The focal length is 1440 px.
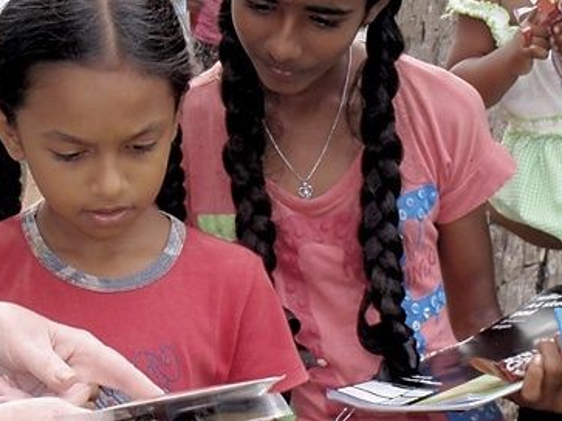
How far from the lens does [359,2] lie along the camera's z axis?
7.30 feet

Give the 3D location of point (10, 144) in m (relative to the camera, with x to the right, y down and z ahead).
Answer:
(-0.41, -0.10, 2.20)

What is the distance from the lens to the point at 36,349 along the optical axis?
6.34 ft

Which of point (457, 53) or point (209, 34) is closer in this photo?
point (457, 53)

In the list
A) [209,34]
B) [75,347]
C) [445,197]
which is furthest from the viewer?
[209,34]

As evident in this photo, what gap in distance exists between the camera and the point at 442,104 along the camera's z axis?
2.32 metres

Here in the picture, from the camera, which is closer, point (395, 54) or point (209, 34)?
point (395, 54)

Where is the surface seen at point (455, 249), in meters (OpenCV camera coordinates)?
(0.28, 0.06, 2.35)

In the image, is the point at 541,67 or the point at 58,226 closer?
the point at 58,226

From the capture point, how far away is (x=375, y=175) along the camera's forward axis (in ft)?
7.29

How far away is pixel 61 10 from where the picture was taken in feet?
7.02

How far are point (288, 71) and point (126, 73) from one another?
0.90ft

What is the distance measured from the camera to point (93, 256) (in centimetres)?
216

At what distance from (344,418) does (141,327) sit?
1.15 ft

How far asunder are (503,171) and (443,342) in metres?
0.29

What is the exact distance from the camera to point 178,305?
6.97ft

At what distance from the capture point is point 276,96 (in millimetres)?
2346

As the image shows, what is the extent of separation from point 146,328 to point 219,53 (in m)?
0.50

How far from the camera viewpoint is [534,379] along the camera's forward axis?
2130 millimetres

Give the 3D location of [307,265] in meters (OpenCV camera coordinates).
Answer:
(0.04, 0.09, 2.27)

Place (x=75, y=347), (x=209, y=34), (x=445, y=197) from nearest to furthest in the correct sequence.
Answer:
(x=75, y=347) < (x=445, y=197) < (x=209, y=34)

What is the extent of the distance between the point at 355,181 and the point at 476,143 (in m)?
0.21

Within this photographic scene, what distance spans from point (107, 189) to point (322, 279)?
0.41 meters
